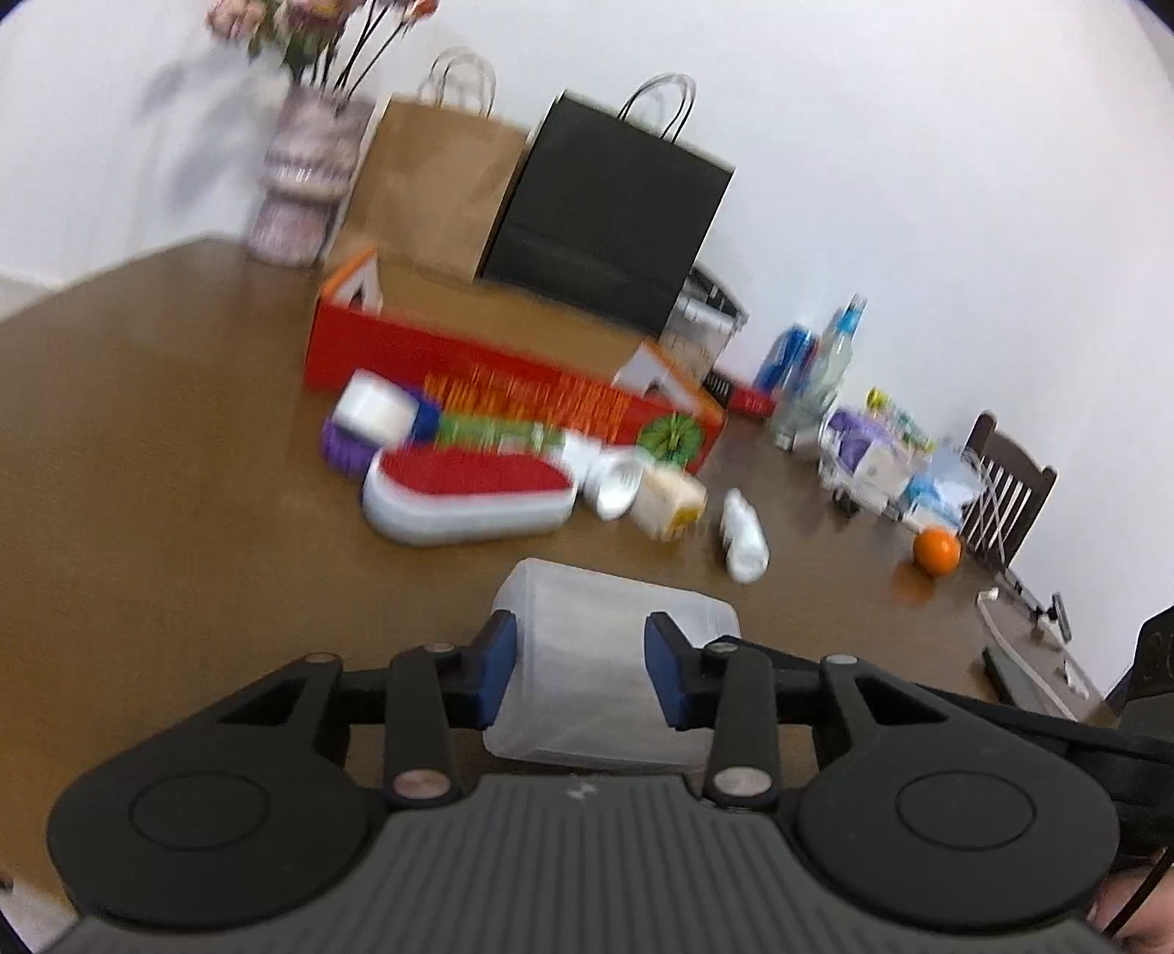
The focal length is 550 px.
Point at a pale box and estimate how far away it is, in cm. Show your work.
Pixel: (670, 503)
Endpoints: (637, 492), (702, 516)
Span in the image = sqrt((702 - 637)^2 + (516 - 492)^2) = 69 px
True span: about 5.1 cm
Distance from the camera = focal length * true span / span in the image = 550 * 5.1 / 69 = 40.7 cm
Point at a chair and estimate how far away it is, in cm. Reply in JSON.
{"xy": [1006, 485], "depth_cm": 103.9}
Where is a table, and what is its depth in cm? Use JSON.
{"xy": [184, 514], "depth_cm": 21.2}
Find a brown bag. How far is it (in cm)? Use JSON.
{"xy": [441, 184], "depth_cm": 62.9}
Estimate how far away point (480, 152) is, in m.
0.619
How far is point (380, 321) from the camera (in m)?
0.340
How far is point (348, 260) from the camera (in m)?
0.654
